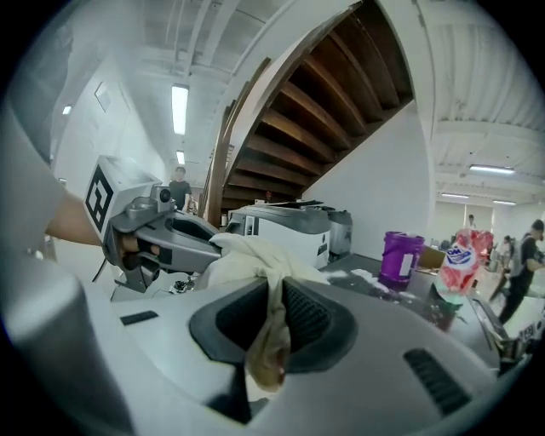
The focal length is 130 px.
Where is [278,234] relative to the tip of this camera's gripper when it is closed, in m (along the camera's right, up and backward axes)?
(0.016, -0.039, -0.509)

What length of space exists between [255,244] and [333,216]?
1.193 m

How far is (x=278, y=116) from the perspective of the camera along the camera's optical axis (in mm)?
964

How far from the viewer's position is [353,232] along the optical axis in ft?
4.731

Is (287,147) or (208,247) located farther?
(287,147)

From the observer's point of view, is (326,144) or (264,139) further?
(326,144)

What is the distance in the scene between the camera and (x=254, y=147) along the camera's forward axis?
3.676ft

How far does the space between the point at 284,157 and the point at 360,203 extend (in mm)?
1048

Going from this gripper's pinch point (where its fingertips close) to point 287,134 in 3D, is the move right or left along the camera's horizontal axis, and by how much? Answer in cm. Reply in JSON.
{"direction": "right", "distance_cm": 11.3}

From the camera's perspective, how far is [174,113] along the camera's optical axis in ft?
4.050

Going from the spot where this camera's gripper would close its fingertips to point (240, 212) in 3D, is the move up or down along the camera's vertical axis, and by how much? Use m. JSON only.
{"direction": "up", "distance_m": 0.074}

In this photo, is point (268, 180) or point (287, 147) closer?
point (287, 147)

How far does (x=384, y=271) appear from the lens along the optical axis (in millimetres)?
402

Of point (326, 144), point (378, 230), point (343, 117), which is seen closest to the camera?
point (343, 117)

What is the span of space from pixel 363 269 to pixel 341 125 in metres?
1.492

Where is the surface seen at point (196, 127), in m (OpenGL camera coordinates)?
(-1.644, 1.821, -2.091)

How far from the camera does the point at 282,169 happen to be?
162.6cm

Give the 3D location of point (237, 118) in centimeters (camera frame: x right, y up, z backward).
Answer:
(-43.6, 108.6, -120.9)

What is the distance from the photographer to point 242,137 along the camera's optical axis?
3.445 ft

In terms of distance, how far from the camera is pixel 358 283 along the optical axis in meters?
0.361

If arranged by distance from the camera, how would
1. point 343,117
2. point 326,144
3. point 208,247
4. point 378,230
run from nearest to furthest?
point 208,247
point 343,117
point 378,230
point 326,144

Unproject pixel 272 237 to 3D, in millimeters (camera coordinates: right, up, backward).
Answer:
(-16, -106, -628)

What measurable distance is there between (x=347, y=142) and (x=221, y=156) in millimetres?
1518

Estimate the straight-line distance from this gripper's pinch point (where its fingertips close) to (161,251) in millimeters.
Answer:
101

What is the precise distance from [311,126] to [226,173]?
1.035 m

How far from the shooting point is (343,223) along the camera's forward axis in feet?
3.810

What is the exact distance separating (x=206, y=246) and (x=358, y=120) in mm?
1671
